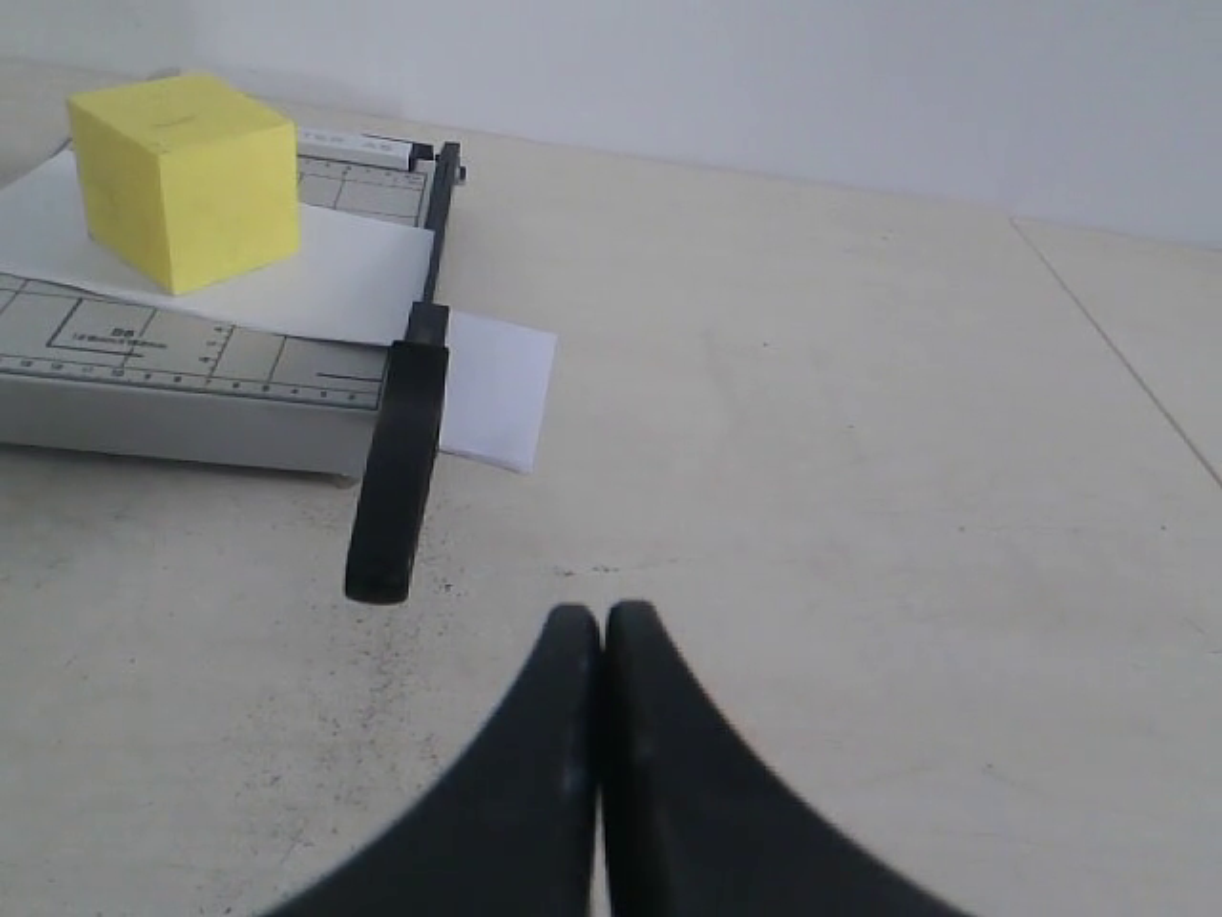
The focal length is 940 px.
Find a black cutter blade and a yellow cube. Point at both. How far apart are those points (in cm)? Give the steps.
Black cutter blade: at (403, 430), depth ≈ 29.5 cm
Yellow cube: at (186, 180), depth ≈ 35.5 cm
Offset in the image plane ≈ 13.2 cm
Depth offset = 35.5 − 29.5 = 6.0 cm
Straight-line distance = √(offset in the image plane² + depth offset²) = √(13.2² + 6.0²) = 14.5 cm
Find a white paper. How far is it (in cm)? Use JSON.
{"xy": [325, 287], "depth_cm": 40.1}
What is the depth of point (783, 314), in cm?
53.4
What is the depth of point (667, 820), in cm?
7.1
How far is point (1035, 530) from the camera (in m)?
0.419
